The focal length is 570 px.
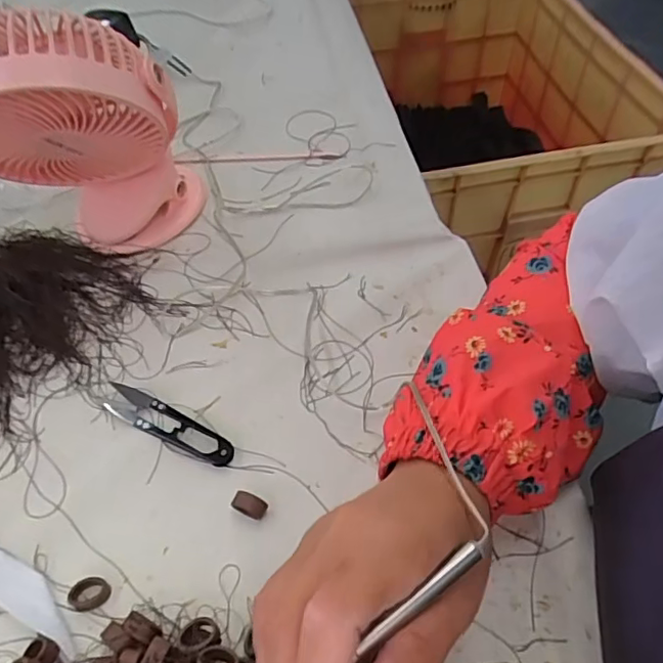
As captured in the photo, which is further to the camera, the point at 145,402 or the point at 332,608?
the point at 145,402

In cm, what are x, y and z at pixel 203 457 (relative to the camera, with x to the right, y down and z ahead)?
(-8.2, 8.1, 36.8)

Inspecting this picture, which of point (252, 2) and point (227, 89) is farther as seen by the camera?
point (252, 2)

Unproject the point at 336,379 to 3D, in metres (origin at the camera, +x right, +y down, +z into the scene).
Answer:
(0.003, 0.033, 0.403)

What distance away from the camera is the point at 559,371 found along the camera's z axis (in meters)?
0.313

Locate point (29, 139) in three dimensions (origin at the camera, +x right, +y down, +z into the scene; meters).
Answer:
(-0.196, -0.125, 0.373)

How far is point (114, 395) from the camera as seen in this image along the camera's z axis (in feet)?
1.285

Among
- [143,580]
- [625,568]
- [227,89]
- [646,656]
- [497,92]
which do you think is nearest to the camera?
[646,656]

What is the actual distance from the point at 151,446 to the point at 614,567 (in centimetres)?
27.3

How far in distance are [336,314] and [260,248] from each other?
0.091 m

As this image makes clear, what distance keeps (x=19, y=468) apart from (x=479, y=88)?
5.153 ft

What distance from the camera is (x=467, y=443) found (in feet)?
0.948

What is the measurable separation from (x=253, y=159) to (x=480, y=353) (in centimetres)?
32.7

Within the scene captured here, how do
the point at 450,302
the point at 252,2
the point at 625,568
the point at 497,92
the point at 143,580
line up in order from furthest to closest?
the point at 497,92, the point at 252,2, the point at 450,302, the point at 143,580, the point at 625,568

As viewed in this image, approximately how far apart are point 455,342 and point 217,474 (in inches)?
6.72

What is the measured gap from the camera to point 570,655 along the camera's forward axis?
297 millimetres

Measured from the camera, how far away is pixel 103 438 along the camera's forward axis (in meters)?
0.380

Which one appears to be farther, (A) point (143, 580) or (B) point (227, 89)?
(B) point (227, 89)

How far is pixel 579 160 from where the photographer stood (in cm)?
100.2

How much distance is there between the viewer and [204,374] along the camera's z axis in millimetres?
406

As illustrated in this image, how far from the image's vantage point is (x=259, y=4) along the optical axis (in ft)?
2.248

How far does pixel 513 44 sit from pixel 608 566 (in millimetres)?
1520

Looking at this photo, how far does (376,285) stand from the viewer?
0.449 m
